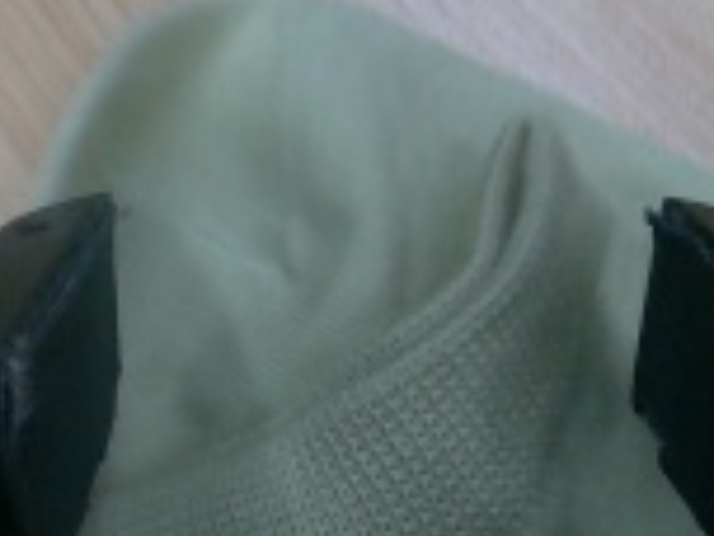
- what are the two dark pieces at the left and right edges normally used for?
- gripping and holding objects
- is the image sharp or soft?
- It's soft and low-res, with fine detail blurred.
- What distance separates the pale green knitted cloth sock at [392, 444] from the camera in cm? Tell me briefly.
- The depth is 8 centimetres.
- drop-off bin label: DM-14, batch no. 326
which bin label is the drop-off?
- The drop-off bin label is DM-14.
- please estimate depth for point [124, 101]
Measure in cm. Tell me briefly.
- I'd say 10 centimetres.
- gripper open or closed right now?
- The gripper is open, with a wide gap between its jaws.
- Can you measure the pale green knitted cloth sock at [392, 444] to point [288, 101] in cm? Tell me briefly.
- Roughly 4 centimetres.
